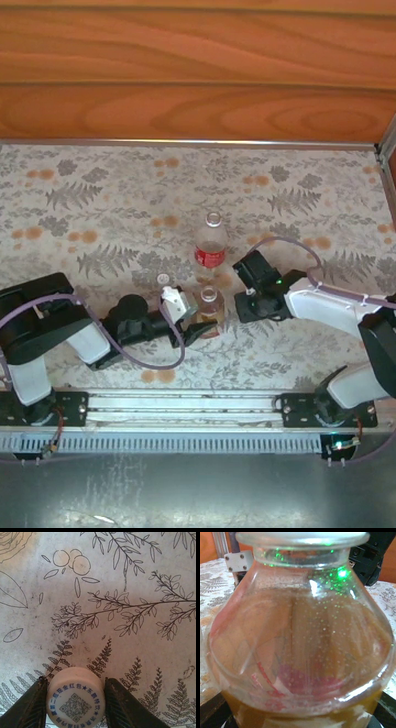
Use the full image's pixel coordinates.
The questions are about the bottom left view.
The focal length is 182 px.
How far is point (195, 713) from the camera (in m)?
0.097
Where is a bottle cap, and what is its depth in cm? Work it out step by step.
Position in the image: (74, 704)
Endpoints: (46, 699), (104, 699)
Size in the image = 104 − 46 = 58 px
Physical size ≈ 2.8 cm
Depth = focal length × physical size ÷ size in the image = 182 × 2.8 ÷ 58 = 8.8 cm
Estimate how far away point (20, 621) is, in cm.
9.3
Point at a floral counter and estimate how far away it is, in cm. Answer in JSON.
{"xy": [132, 570], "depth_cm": 8.7}
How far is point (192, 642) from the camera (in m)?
0.091
